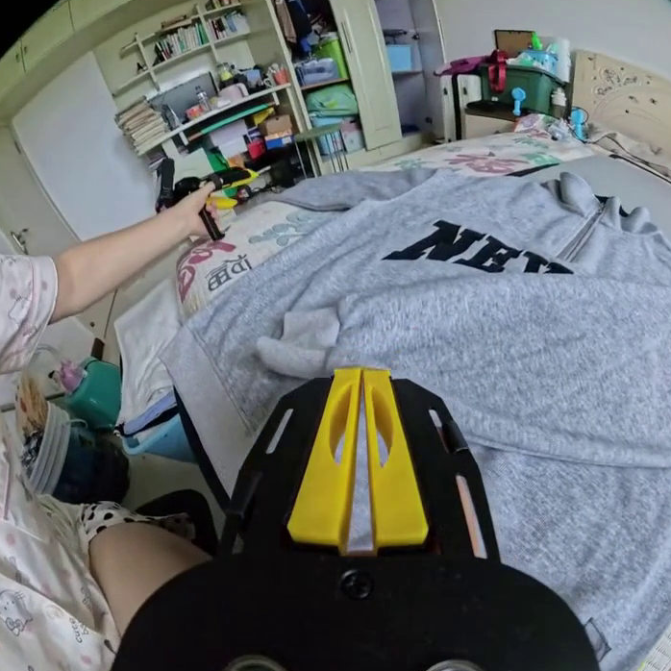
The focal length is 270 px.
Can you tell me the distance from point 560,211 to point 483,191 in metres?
0.18

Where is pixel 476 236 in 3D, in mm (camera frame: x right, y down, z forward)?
(235, -177, 419)

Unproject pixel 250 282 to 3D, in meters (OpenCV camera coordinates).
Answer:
(-0.163, -0.105, 0.515)

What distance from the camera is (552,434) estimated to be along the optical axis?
18.6 centimetres

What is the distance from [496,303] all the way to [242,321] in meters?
0.37

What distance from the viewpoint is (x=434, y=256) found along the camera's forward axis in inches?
16.16

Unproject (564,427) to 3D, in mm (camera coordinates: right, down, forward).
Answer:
(213, 77, 186)

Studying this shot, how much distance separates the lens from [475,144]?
100.7 centimetres

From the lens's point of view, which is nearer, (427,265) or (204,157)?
(427,265)

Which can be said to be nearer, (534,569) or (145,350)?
(534,569)

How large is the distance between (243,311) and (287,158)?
9.196ft

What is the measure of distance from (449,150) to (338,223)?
2.693 ft

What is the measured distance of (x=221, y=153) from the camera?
252.9 centimetres

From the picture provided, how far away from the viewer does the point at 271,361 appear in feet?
0.95

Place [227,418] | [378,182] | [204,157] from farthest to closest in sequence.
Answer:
[204,157] → [378,182] → [227,418]

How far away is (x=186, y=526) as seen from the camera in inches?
19.34

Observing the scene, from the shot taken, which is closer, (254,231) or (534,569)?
(534,569)

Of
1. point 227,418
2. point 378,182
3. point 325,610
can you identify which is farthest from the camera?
point 378,182

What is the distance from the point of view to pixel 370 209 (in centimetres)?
58.7

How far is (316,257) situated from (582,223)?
21.40 inches

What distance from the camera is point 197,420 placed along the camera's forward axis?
1.143 ft

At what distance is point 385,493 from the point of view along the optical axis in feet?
0.20

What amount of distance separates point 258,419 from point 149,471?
48.36 inches
